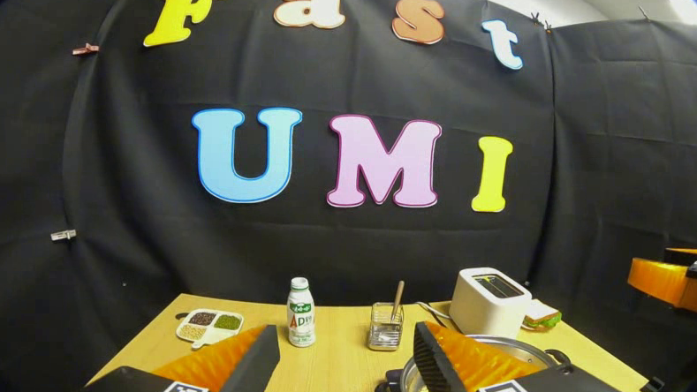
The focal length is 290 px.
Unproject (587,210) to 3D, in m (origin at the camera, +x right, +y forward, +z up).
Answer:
(1.054, 0.916, -0.068)

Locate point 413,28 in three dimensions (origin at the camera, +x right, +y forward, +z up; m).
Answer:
(0.236, 0.828, 0.681)

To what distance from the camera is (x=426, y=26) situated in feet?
2.73

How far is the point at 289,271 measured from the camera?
0.87 meters

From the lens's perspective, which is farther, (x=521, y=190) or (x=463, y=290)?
(x=521, y=190)

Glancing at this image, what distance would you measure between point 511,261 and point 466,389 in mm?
1145

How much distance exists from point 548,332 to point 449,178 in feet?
2.12

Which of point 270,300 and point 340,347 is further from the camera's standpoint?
point 270,300

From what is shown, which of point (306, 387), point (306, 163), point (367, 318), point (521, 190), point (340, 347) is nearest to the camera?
point (306, 387)

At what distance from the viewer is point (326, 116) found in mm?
831

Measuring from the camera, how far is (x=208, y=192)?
2.631ft

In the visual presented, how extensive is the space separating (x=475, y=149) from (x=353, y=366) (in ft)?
2.78

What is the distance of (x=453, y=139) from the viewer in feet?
2.94

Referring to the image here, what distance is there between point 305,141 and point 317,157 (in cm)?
6.7

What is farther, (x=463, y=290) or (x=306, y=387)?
(x=463, y=290)

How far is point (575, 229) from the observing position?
94.3 centimetres

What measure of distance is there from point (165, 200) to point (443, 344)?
35.72 inches

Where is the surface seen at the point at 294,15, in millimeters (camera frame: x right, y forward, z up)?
(-181, 768, 702)

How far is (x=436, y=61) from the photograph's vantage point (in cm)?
85.3

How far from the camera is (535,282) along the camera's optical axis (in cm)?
101.9

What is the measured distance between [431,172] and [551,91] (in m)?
0.77

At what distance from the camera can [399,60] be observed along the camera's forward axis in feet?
2.75

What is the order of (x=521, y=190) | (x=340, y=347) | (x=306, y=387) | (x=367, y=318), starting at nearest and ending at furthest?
(x=306, y=387), (x=340, y=347), (x=367, y=318), (x=521, y=190)
